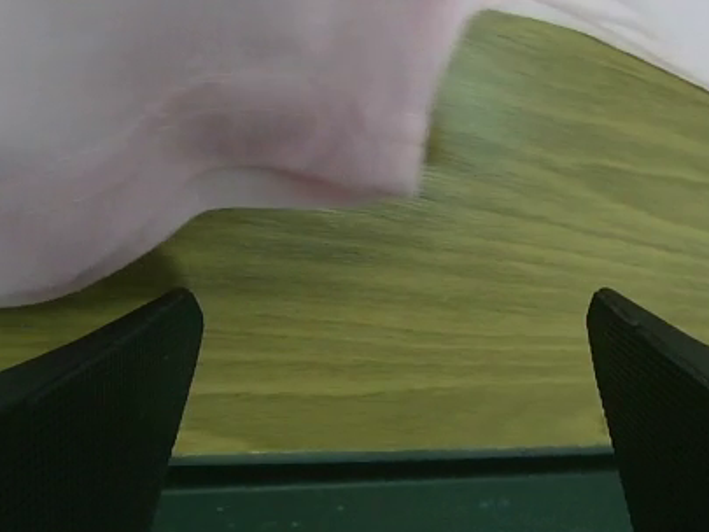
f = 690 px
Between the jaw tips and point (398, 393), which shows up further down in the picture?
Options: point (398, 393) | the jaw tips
point (398, 393)

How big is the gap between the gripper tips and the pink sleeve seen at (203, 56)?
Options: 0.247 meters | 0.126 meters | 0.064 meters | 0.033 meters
0.064 meters

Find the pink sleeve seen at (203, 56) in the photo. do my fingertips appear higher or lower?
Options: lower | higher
lower

